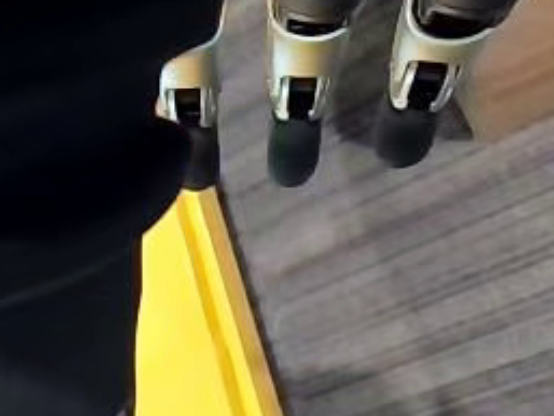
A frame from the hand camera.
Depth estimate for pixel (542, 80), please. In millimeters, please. It's roughly 564 mm from the lens.
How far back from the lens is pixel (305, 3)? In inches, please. About 6.0 in.
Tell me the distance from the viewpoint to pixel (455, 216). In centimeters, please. Maybe 63.1 cm.
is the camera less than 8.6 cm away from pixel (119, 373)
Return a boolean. true
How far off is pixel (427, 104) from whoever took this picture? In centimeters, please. It's roughly 18.0 cm from the lens.
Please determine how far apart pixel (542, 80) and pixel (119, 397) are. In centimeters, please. About 55.5 cm.
